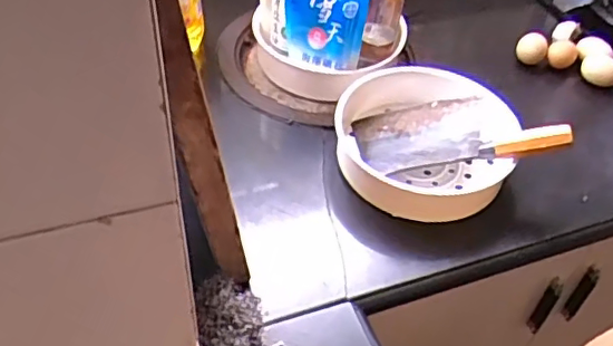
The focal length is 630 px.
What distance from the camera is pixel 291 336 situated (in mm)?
627

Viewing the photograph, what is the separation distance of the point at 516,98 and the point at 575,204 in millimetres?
240

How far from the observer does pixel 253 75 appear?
2.973 feet

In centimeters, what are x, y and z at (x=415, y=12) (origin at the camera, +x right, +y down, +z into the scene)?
(22.0, -32.3, 127.2)

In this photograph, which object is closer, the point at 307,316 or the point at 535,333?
the point at 307,316

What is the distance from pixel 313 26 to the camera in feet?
2.685

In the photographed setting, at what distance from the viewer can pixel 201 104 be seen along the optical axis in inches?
18.03

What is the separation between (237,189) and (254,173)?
0.164 feet

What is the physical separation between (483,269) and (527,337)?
28.4 cm

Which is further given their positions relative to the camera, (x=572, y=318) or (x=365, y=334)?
(x=572, y=318)

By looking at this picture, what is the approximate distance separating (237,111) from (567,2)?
2.668ft

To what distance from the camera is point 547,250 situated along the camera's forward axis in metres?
0.732

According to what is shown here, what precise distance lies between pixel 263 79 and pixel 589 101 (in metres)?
0.466

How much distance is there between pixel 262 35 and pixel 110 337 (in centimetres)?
52.6

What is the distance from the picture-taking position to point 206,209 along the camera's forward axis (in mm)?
542

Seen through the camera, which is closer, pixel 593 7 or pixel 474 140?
pixel 474 140

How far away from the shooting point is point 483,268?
70.6 cm

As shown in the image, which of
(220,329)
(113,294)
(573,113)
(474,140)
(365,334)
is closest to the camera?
(113,294)

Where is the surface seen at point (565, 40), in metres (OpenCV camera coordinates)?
(0.392, -0.200, 0.953)

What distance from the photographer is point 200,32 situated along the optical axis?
93.1cm

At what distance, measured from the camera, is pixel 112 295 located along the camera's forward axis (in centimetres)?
48.9

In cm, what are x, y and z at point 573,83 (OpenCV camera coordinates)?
(39.9, -13.4, 94.0)

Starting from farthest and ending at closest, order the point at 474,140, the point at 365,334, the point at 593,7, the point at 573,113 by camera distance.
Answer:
the point at 593,7 → the point at 573,113 → the point at 474,140 → the point at 365,334
